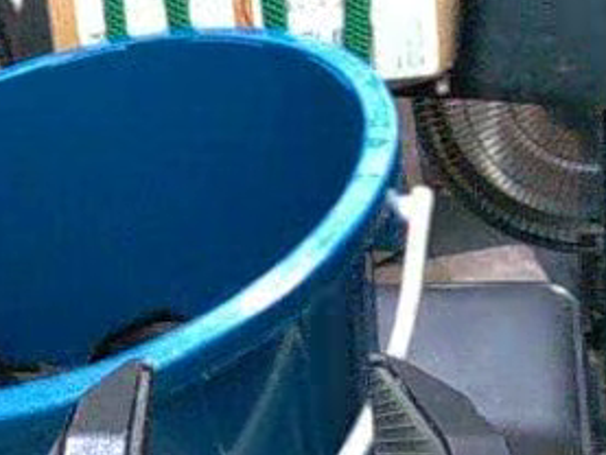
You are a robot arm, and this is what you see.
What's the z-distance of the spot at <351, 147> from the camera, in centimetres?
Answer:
38.5cm
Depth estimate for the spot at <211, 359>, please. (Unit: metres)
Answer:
0.245m
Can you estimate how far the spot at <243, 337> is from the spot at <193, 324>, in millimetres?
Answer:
15mm
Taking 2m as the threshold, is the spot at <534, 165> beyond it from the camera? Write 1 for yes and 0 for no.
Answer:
0
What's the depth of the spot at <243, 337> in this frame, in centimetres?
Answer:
25.2cm
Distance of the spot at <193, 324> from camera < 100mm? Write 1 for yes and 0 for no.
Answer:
0
